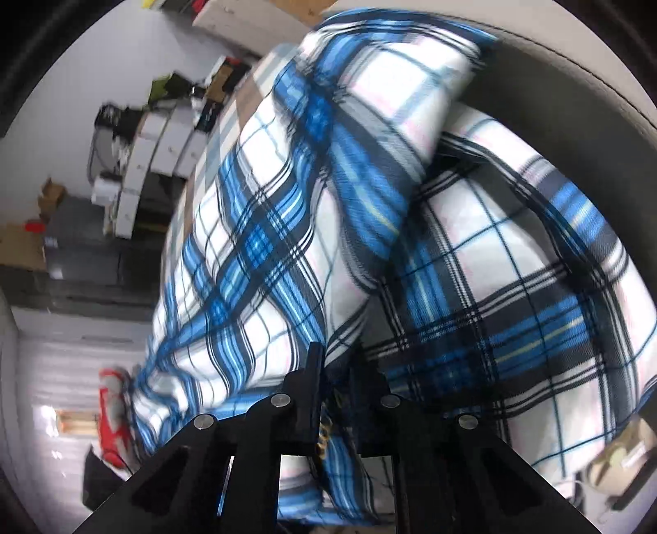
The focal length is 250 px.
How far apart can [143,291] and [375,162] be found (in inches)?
100.45

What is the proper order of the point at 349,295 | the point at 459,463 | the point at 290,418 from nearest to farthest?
1. the point at 459,463
2. the point at 290,418
3. the point at 349,295

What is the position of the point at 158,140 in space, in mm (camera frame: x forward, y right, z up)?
(958, -963, 773)

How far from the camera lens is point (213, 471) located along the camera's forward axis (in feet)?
0.163

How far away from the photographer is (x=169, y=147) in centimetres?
102.0

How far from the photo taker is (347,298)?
103 millimetres

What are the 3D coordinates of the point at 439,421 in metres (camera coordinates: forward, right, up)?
(0.065, 0.031, -0.042)

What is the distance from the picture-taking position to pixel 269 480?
0.150 feet

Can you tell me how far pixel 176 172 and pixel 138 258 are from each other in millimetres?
841

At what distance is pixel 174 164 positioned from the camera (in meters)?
1.119

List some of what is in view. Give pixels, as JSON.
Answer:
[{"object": "plaid cloth", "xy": [369, 206]}]

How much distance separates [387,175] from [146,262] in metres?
2.154

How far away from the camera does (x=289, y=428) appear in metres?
0.067

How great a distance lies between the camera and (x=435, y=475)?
4.5 centimetres

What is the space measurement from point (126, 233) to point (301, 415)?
1913 mm

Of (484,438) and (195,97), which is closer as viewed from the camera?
(484,438)

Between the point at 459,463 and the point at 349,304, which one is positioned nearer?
the point at 459,463

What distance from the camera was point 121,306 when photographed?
186.7 centimetres
